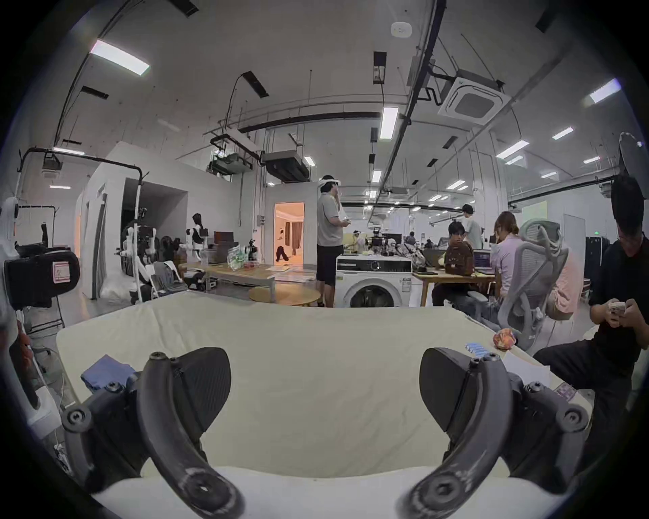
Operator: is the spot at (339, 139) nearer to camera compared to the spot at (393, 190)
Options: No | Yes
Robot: Yes
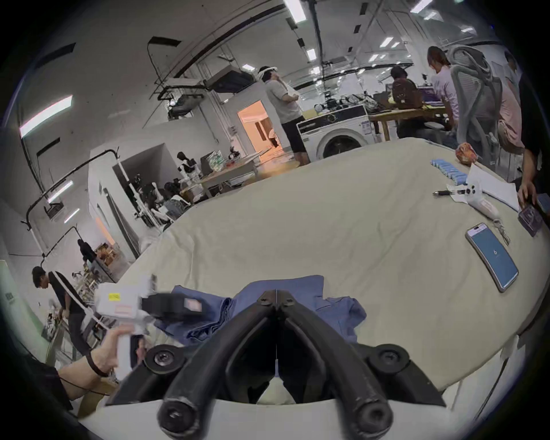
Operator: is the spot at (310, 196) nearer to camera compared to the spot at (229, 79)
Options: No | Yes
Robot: Yes
